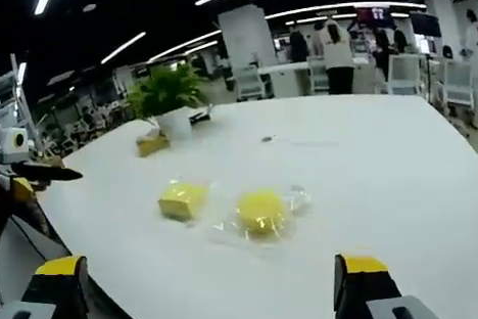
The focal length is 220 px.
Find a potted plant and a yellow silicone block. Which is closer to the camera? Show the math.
Potted plant: pixel (161, 96), depth ≈ 81.8 cm
Yellow silicone block: pixel (182, 200), depth ≈ 41.1 cm
Compare the depths: 41.1 < 81.8
Closer: yellow silicone block
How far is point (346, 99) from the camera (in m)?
0.83
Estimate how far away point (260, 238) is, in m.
0.32
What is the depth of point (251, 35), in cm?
483.1
